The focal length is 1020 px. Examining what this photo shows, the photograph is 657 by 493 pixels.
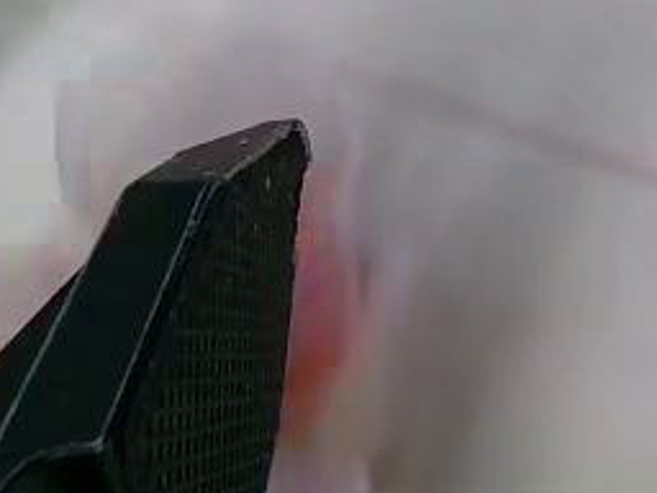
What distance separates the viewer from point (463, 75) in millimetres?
396

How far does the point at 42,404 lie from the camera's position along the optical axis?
0.214 ft

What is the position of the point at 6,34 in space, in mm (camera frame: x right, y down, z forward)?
(-125, -84, 415)

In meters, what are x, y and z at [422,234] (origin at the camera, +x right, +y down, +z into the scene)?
(0.033, -0.004, 0.356)

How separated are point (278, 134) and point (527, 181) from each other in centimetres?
27.8

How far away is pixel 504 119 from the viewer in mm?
383

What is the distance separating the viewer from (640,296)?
338 mm

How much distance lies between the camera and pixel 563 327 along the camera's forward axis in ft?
1.095

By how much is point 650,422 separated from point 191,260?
267 millimetres

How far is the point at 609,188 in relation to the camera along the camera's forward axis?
36.3 cm

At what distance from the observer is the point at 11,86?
15.72 inches

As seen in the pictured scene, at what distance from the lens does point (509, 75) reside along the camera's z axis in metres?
0.395

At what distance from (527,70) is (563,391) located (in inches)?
5.44

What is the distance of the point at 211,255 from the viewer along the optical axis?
77 millimetres

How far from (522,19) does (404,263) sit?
0.129 metres

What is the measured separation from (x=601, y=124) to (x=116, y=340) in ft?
1.104

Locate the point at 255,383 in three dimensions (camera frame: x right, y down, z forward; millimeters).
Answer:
(-6, 11, 85)
